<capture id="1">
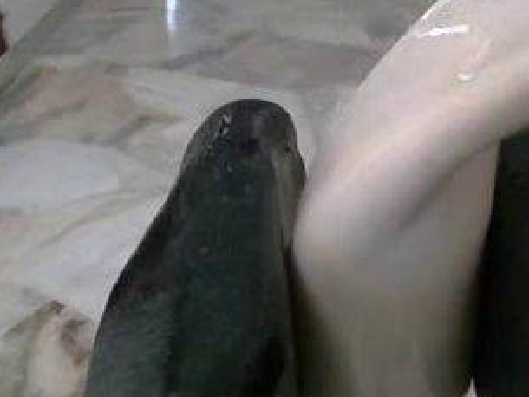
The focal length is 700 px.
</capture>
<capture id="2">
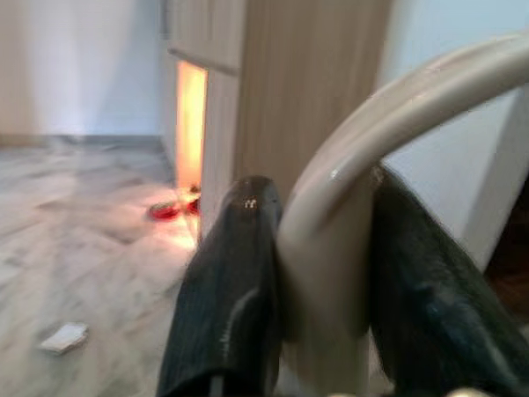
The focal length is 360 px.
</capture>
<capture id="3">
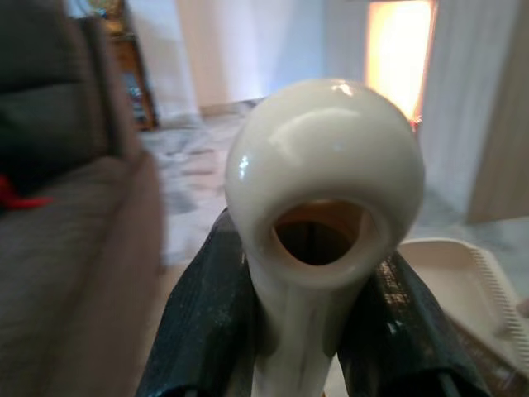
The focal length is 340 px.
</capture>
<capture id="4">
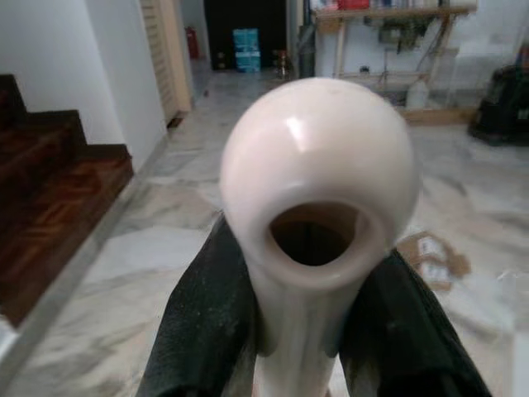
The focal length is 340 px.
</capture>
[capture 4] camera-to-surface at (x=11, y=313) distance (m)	0.85
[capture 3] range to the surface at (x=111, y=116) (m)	0.85
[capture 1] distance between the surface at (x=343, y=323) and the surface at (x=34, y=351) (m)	1.12
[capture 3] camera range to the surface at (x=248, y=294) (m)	0.06
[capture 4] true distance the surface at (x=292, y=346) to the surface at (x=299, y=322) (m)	0.01
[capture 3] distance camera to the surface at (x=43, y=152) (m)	0.73
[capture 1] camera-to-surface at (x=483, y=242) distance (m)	0.07
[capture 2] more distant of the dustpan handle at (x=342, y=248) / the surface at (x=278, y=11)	surface at (x=278, y=11)
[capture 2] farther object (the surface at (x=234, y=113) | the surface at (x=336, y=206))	surface at (x=234, y=113)
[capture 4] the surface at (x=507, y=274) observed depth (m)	1.08
